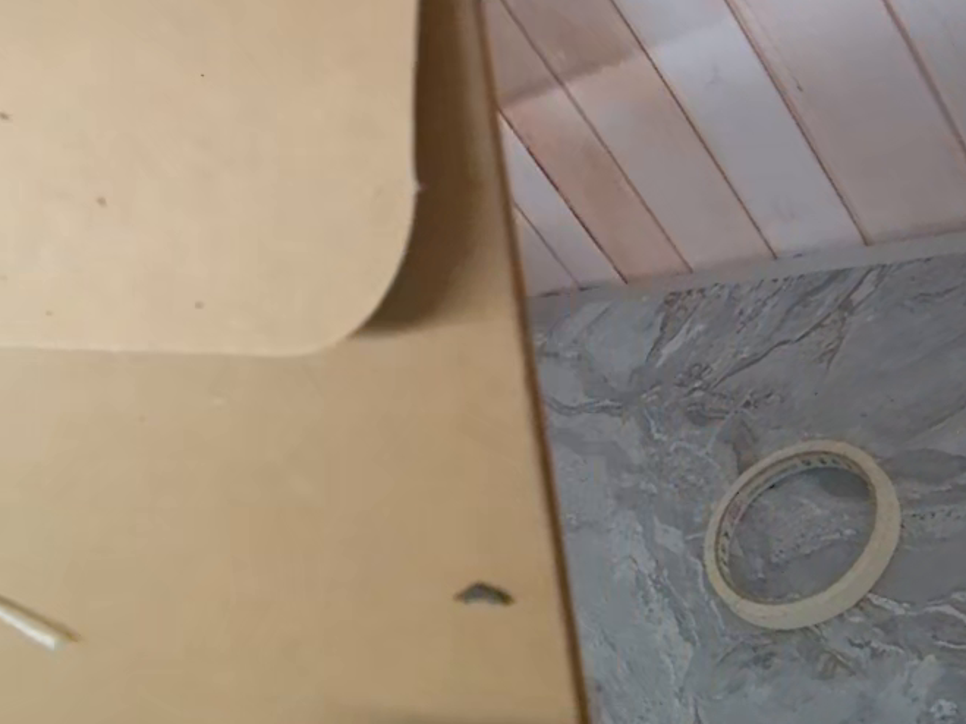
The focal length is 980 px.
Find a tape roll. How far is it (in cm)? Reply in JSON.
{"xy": [821, 455], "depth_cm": 48.7}
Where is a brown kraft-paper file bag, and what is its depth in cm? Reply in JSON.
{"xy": [128, 290], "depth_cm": 10.3}
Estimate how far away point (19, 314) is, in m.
0.114
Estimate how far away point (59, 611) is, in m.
0.131
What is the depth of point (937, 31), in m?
0.492
